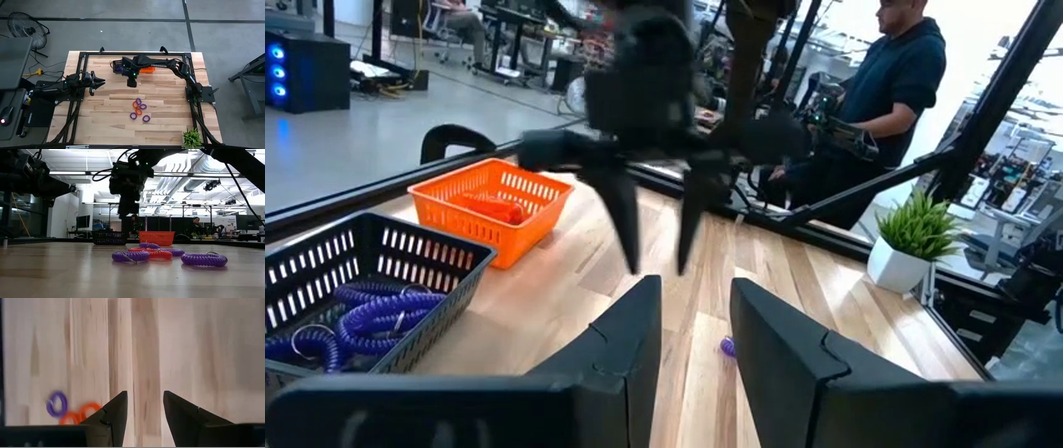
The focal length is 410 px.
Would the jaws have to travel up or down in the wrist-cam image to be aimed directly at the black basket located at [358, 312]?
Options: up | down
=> down
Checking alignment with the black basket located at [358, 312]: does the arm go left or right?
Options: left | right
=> left
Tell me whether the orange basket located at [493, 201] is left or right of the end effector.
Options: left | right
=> left
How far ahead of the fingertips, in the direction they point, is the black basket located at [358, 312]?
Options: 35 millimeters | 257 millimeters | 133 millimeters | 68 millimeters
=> 133 millimeters
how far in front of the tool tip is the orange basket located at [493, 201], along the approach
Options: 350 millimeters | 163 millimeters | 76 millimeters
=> 350 millimeters
